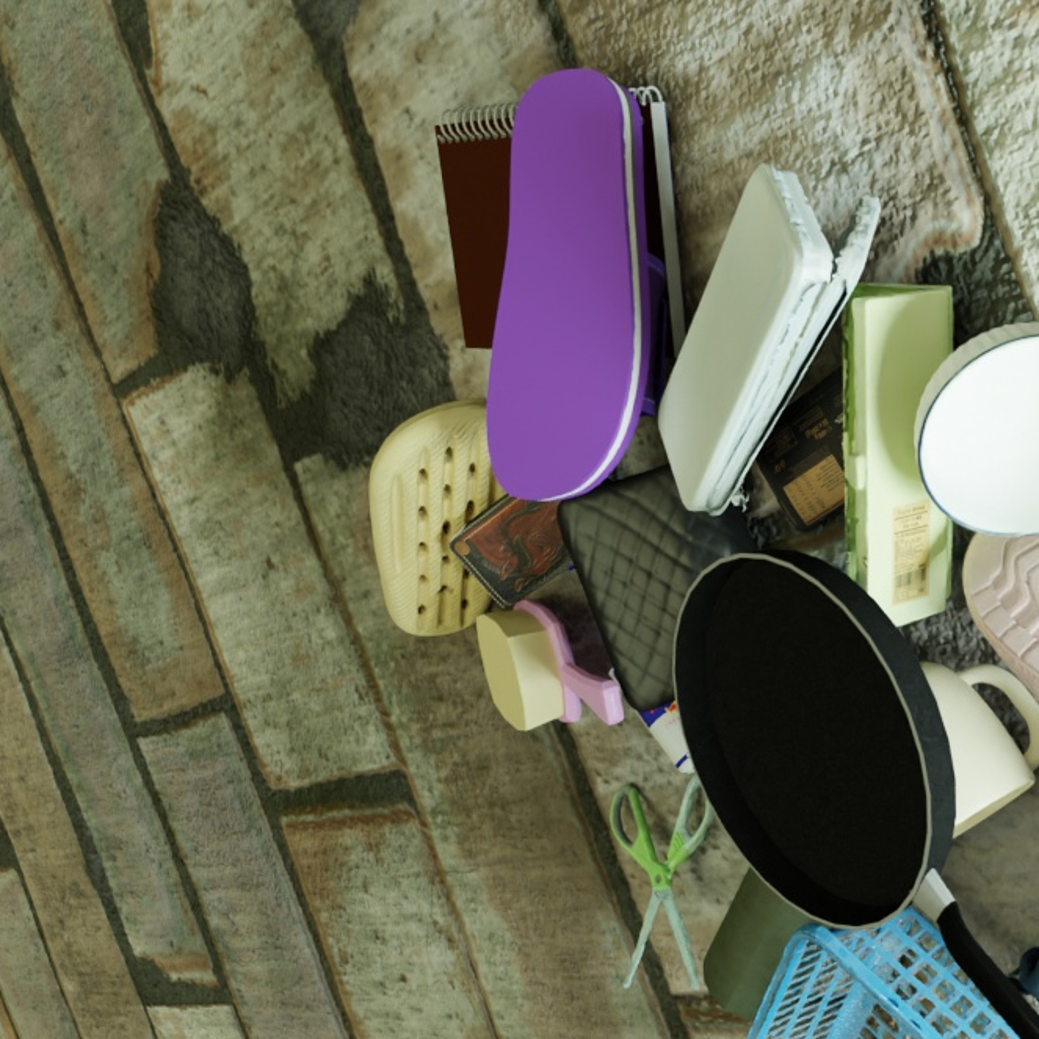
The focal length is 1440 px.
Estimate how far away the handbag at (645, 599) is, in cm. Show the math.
Opposite edges: (593, 490), (673, 701)
Physical size parallel to the image plane ~ 15.3 cm
Size in the image = sqrt((673 - 593)**2 + (701 - 490)**2) = 226 px
Depth = focal length * physical size / size in the image = 1440 * 15.3 / 226 = 97.5 cm
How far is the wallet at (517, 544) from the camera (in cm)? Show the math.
Opposite edges: (469, 572), (559, 503)
Physical size parallel to the image plane ~ 8.2 cm
Size in the image = sqrt((559 - 469)**2 + (572 - 503)**2) = 113 px
Depth = focal length * physical size / size in the image = 1440 * 8.2 / 113 = 104.5 cm
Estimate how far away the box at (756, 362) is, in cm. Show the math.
Opposite edges: (807, 197), (683, 506)
Physical size parallel to the image plane ~ 19.0 cm
Size in the image = sqrt((807 - 683)**2 + (506 - 197)**2) = 333 px
Depth = focal length * physical size / size in the image = 1440 * 19.0 / 333 = 82.2 cm
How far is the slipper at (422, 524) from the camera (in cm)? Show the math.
Opposite edges: (427, 409), (453, 634)
Physical size parallel to the image plane ~ 17.0 cm
Size in the image = sqrt((453 - 427)**2 + (634 - 409)**2) = 226 px
Depth = focal length * physical size / size in the image = 1440 * 17.0 / 226 = 108.3 cm
